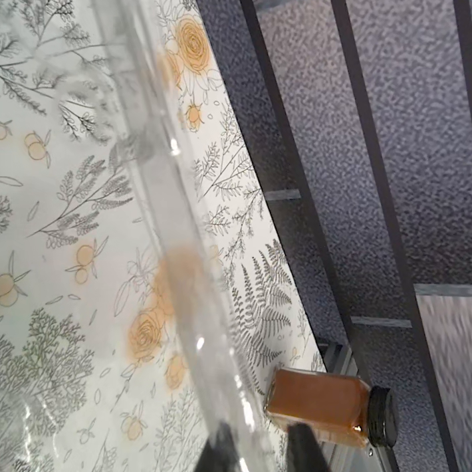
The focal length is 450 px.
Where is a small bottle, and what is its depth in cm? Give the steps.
Pixel: (347, 409)
Edges: (268, 394), (396, 419)
Span in pixels = sqrt((396 - 268)^2 + (419 - 394)^2) = 130 px
True span ≈ 10.9 cm
Depth = focal length * true span / span in pixels = 450 * 10.9 / 130 = 37.7 cm
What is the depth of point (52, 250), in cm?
23.9
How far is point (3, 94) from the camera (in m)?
0.224
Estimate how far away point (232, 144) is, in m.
0.390
